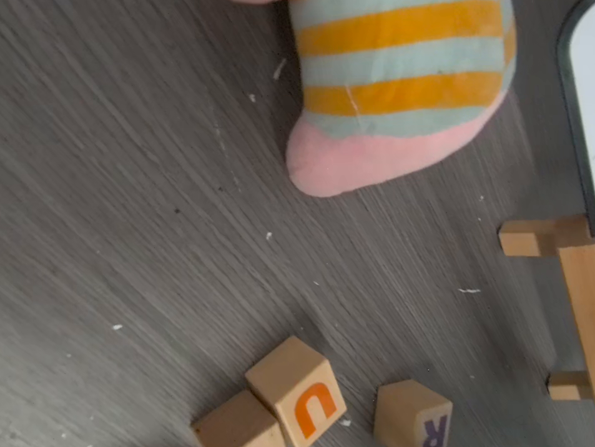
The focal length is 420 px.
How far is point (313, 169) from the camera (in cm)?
16.1
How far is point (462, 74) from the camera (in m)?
0.13
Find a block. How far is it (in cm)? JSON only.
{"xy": [292, 378], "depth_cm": 17.7}
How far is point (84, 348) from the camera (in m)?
0.15
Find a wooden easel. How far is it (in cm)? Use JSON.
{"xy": [559, 237], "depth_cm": 24.0}
